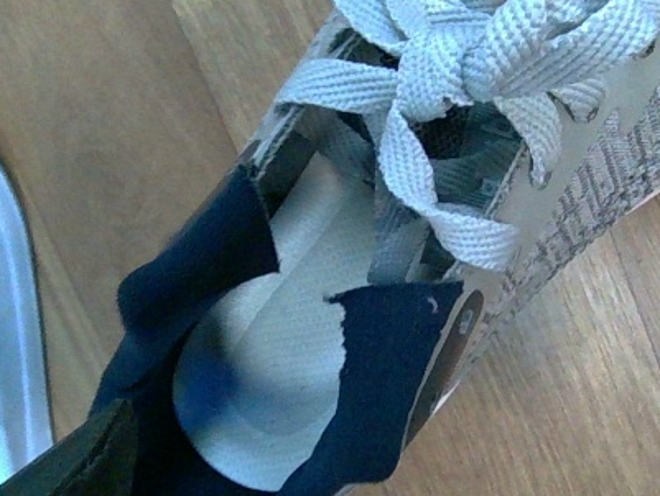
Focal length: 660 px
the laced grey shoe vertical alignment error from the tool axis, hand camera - 5 centimeters up
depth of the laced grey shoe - 9 centimeters
